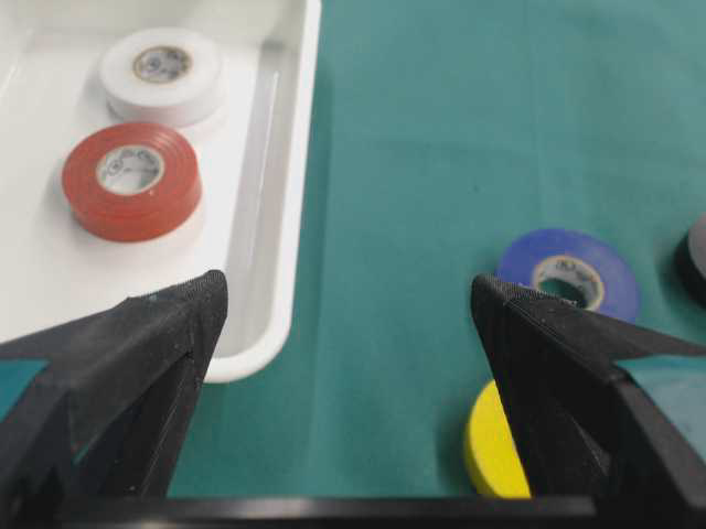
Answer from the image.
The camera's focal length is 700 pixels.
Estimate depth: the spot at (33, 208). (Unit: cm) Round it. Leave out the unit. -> 40
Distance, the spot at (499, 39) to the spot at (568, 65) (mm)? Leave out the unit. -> 52
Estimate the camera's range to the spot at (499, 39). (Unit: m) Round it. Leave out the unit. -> 0.50
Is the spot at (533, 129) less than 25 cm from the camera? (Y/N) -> N
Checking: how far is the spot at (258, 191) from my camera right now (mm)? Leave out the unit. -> 416
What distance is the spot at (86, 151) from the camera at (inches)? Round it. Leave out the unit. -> 16
